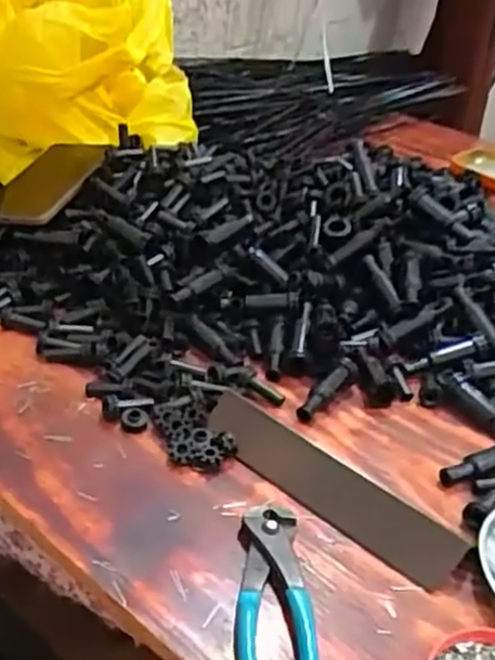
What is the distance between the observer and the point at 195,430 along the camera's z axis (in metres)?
0.536

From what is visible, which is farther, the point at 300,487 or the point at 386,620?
the point at 300,487

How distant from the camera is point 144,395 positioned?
57.0cm

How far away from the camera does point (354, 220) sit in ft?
2.396

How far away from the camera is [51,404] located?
0.559m

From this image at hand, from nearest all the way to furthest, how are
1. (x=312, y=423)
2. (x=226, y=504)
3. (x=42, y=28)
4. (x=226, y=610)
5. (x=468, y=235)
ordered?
(x=226, y=610)
(x=226, y=504)
(x=312, y=423)
(x=42, y=28)
(x=468, y=235)

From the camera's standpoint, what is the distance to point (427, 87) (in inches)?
52.45

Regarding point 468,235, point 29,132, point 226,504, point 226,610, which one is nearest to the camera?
point 226,610

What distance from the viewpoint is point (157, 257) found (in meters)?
0.688

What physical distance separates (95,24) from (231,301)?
0.267 metres

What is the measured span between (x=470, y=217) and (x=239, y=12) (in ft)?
2.227

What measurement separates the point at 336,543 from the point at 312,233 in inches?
12.73

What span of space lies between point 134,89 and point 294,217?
309 mm

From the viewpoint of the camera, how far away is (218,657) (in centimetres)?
39.7

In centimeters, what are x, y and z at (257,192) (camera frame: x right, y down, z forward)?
(0.7, -13.2, 76.3)

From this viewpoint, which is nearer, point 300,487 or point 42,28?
point 300,487

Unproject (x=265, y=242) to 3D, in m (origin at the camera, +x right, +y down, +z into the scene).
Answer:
(0.015, -0.079, 0.725)

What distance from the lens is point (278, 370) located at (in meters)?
0.618

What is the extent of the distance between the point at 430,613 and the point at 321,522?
86 mm

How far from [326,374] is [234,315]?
0.101 meters

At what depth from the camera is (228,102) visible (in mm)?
1046

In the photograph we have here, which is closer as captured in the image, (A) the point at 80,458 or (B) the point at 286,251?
(A) the point at 80,458

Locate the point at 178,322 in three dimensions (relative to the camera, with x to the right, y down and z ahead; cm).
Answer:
(-6.0, -0.5, 64.4)
